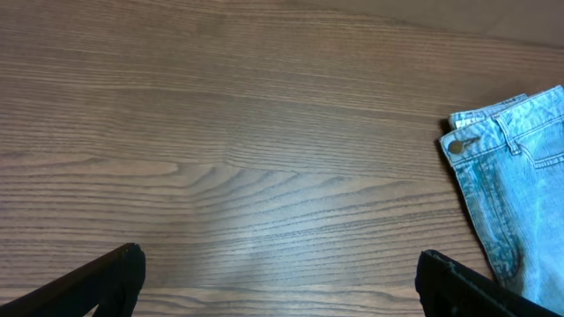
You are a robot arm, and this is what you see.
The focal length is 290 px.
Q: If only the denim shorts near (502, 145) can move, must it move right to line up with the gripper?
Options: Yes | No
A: No
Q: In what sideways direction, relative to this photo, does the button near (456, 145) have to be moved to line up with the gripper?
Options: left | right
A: left
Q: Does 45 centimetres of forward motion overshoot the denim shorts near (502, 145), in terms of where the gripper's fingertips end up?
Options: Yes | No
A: Yes
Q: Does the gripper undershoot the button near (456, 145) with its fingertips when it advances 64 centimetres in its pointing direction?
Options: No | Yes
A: No
